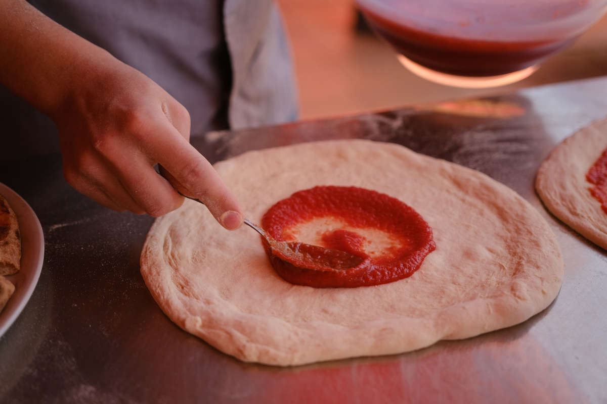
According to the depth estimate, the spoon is 58.6 cm from the camera.
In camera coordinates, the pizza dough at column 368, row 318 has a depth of 54.7 cm.
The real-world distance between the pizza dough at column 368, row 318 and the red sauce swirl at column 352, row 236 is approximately 8.3 cm.
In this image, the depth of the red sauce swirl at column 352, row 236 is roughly 61.0 cm.
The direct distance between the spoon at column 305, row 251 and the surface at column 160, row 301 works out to 10.8 cm.
